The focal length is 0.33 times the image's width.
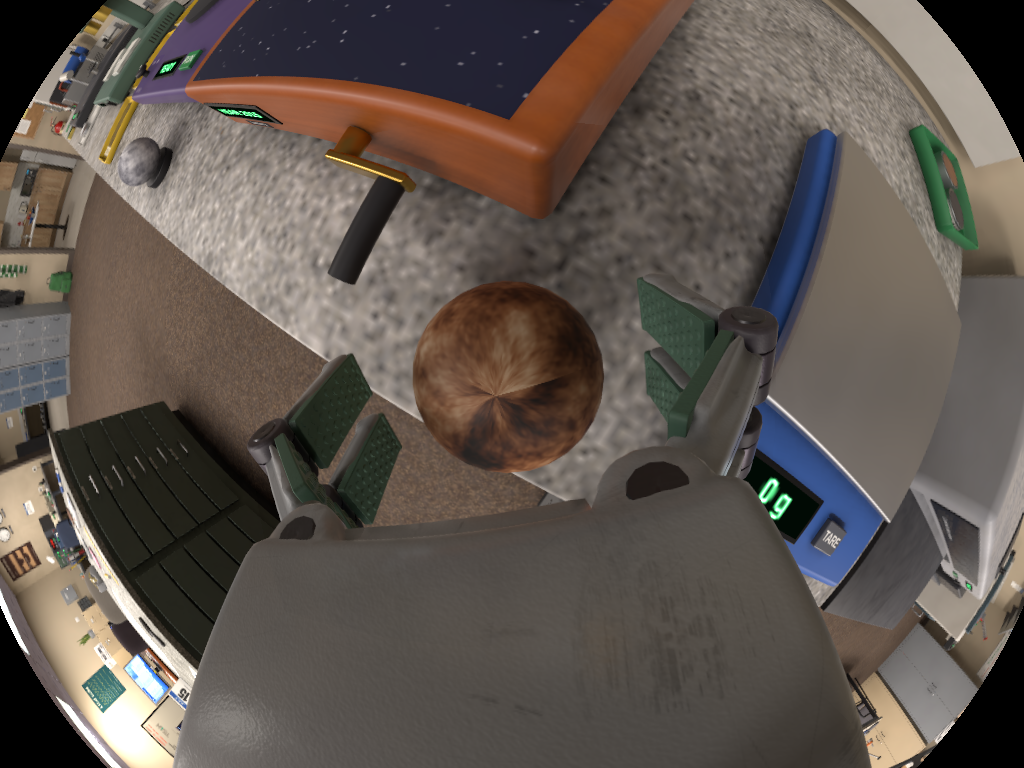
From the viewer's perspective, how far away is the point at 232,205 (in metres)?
0.195

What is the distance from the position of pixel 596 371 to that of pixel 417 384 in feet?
0.223

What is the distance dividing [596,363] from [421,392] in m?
0.067

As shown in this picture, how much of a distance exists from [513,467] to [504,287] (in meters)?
0.068

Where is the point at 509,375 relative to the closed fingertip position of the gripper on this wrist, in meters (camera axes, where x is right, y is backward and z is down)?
(0.002, 0.022, 0.002)

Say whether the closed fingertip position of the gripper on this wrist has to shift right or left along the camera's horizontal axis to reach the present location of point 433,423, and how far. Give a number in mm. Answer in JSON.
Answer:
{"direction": "left", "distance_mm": 26}

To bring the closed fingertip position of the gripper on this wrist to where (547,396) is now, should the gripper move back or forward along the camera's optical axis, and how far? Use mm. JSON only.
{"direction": "back", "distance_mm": 20}

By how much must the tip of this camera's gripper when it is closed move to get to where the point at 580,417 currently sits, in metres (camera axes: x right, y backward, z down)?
(0.028, 0.009, 0.016)

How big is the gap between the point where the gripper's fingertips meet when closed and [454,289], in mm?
89

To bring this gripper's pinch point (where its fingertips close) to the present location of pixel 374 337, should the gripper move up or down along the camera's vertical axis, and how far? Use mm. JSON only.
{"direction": "up", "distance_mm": 26}

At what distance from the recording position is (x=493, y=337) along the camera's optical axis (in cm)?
10.9

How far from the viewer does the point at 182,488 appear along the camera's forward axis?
89.3 cm

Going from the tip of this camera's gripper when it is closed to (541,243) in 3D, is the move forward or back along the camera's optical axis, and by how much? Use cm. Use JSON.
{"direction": "forward", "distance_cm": 5.6}

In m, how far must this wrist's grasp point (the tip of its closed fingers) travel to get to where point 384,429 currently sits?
0.057

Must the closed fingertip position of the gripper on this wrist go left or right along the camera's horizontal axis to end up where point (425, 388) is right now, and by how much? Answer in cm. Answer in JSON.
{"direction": "left", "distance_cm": 2.8}

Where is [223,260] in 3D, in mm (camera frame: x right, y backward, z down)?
(-253, -204, -108)

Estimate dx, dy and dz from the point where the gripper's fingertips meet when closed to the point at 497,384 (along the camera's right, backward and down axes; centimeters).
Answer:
(-0.1, 2.2, 0.4)

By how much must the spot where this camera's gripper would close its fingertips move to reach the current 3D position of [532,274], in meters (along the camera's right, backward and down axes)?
(0.015, -0.059, -0.059)

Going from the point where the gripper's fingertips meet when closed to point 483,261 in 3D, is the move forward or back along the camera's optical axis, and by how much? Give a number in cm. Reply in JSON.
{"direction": "forward", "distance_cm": 6.0}

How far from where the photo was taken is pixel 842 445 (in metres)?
0.136
